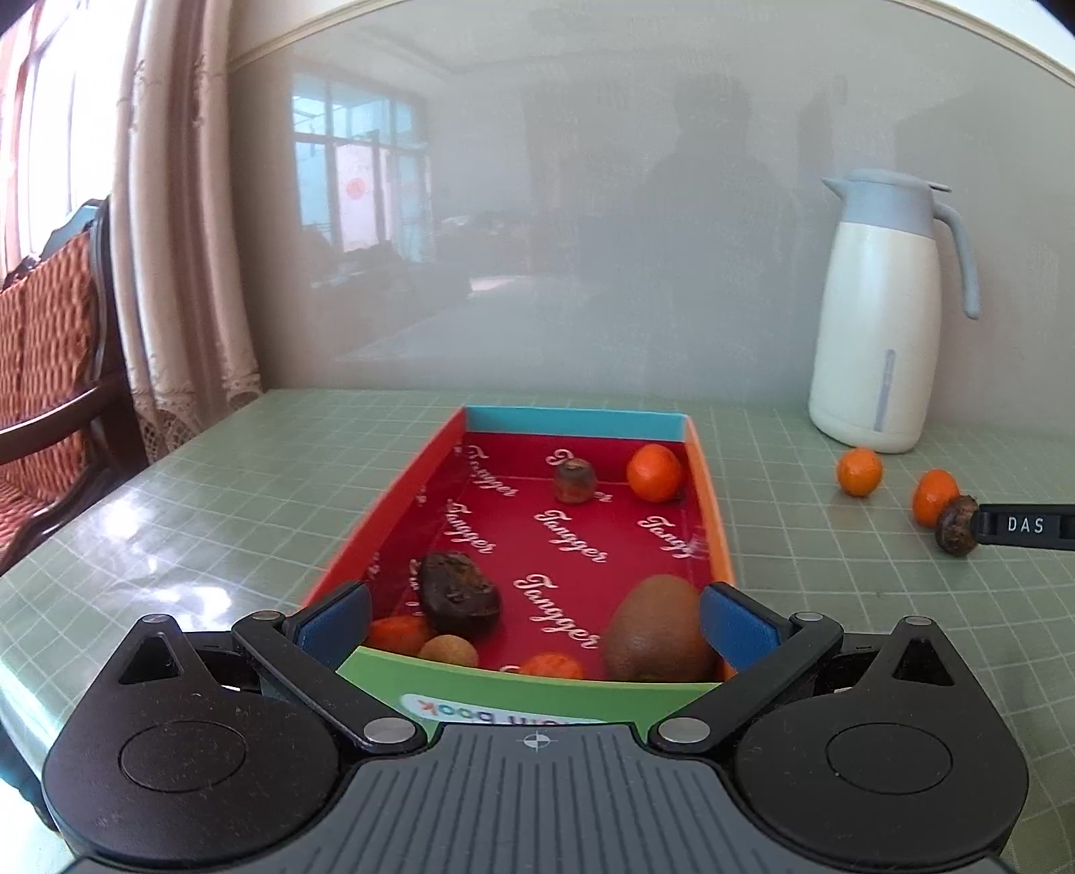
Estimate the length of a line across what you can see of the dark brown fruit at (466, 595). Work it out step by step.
True size ≈ 4.0 cm
Edge pixels: (418, 595), (500, 595)
Size in the image = 500 - 418 = 82 px
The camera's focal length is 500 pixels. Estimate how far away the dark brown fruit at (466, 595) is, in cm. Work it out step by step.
Distance = focal length · true size / size in the image = 500 · 4.0 / 82 = 24.4 cm
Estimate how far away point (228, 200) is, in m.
0.53
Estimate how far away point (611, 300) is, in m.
0.54
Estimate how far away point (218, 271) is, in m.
0.56
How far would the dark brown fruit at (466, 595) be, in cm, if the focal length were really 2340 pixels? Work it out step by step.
Distance = focal length · true size / size in the image = 2340 · 4.0 / 82 = 114.1 cm
